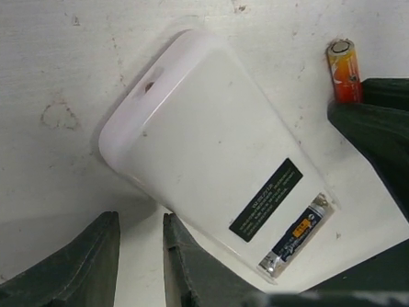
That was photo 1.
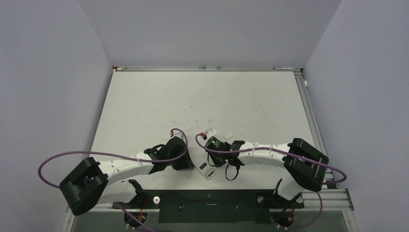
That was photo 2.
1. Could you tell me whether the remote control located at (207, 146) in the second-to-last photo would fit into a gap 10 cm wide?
yes
